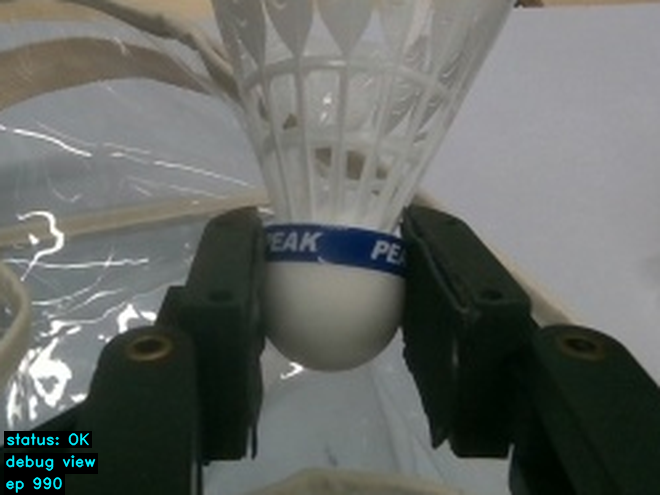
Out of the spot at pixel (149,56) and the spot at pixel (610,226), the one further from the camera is the spot at pixel (610,226).
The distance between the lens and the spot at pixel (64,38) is 9.3 inches.
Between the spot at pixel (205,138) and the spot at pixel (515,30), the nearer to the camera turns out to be the spot at pixel (205,138).
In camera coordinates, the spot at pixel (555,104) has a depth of 18.6 inches.
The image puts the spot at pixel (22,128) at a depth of 12.4 inches.
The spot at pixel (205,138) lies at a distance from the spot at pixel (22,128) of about 4.2 inches.
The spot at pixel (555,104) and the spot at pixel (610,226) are 4.2 inches apart.
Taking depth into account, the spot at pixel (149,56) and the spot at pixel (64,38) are 1.5 inches apart.
